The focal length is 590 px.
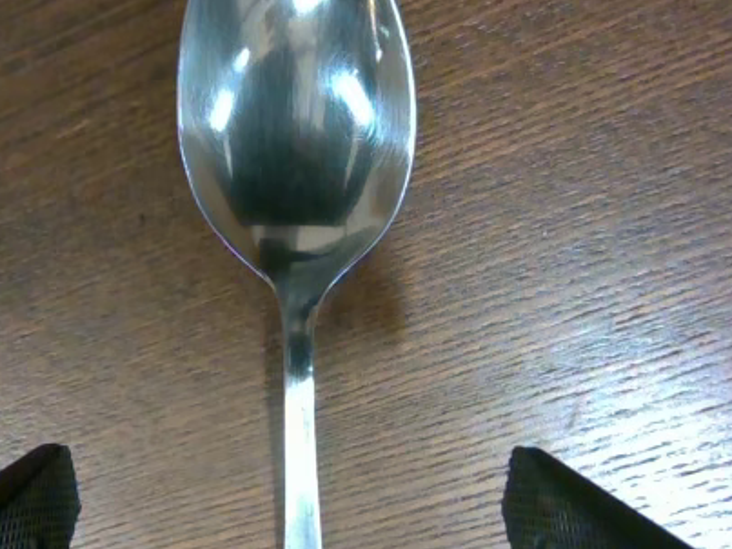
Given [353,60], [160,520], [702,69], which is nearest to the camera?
[353,60]

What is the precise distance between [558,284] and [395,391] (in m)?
0.04

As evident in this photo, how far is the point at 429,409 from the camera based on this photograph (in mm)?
129

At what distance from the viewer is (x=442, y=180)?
0.378 ft

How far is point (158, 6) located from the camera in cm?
10.2

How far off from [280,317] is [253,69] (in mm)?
51

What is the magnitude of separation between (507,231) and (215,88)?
62 mm

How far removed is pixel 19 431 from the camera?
125mm

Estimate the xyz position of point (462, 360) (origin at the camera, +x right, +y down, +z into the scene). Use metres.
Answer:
(0.019, 0.018, 0.126)

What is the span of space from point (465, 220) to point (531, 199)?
0.50 inches

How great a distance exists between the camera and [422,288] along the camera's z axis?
0.397ft

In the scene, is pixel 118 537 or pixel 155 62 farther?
pixel 118 537

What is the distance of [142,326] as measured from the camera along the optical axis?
120 mm

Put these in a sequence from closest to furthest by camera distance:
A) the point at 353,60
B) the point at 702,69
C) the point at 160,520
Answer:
the point at 353,60 < the point at 702,69 < the point at 160,520

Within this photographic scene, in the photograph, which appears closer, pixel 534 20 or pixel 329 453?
pixel 534 20

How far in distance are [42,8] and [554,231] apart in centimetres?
10.6

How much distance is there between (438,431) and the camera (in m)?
0.13

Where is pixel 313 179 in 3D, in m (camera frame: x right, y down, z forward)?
(-0.009, -0.016, 0.097)

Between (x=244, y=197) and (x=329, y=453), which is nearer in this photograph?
(x=244, y=197)

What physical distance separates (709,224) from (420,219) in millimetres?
54

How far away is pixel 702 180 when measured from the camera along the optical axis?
0.388 ft

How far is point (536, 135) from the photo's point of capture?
0.11 metres

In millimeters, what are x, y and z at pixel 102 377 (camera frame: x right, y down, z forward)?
(-58, 23, 123)
